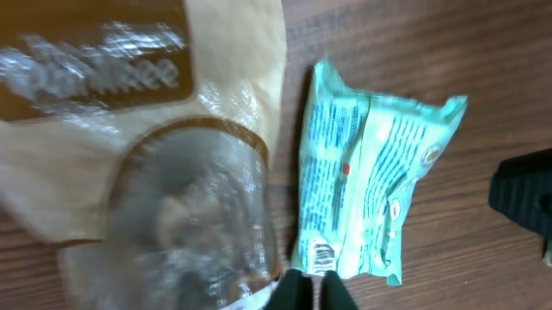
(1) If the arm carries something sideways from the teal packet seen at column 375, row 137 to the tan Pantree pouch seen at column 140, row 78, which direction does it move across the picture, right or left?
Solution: Left.
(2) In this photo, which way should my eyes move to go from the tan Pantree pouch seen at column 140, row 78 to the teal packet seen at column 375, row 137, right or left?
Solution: Right.
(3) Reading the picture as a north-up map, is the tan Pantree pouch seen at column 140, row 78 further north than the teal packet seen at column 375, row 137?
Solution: Yes.
